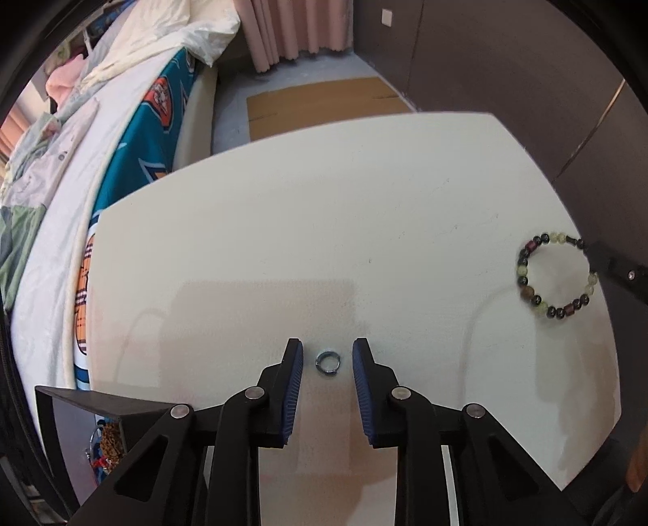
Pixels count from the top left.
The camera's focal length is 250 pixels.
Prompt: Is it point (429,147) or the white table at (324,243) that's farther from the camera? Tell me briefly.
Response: Point (429,147) is further.

